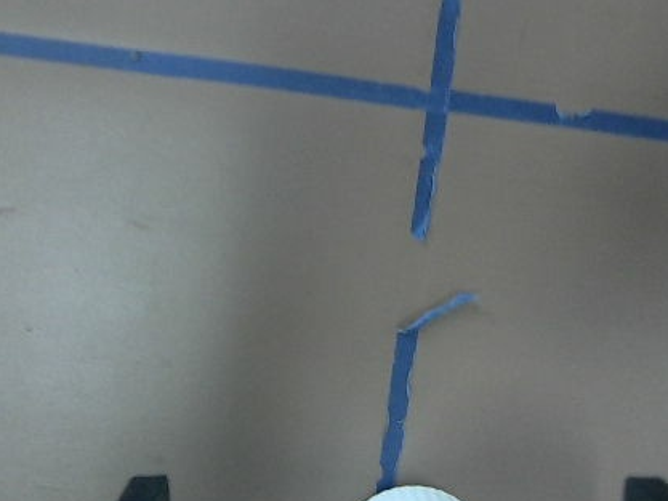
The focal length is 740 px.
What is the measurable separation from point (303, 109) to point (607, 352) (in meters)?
0.181

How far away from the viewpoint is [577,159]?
1.116 ft

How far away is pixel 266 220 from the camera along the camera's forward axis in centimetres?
33.8

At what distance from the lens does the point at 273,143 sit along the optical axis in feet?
1.099

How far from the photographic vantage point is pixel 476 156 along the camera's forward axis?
0.339 metres

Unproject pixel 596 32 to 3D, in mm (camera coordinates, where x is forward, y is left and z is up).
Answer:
(335, -119, 99)

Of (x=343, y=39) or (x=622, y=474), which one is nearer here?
(x=343, y=39)

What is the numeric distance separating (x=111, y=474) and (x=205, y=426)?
0.162 feet

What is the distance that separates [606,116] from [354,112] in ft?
0.378

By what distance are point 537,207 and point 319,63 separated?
0.392ft

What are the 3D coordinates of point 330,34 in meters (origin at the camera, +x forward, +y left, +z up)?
(0.331, 0.001, 0.097)

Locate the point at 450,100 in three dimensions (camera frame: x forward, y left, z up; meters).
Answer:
(0.336, -0.053, 0.068)

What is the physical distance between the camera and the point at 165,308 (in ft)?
1.118

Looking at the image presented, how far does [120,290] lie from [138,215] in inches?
1.39

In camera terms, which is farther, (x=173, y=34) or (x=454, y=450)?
(x=454, y=450)

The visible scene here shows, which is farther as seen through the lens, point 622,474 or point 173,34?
point 622,474

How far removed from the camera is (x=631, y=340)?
34.9 centimetres

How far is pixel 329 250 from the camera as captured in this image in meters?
0.341

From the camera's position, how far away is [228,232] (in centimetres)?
33.8

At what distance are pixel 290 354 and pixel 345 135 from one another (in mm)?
104

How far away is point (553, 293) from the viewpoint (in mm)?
346
